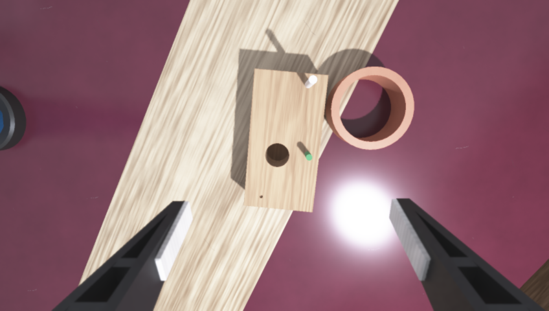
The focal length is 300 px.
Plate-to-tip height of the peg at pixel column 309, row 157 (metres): 0.023
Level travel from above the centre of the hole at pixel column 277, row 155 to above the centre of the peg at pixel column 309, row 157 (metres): 0.036
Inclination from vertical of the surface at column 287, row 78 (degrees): 90
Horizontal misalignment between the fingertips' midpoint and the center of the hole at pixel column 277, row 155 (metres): 0.024
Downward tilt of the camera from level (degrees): 81
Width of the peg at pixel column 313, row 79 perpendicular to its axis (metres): 0.007
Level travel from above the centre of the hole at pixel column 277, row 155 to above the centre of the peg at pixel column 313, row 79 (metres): 0.088
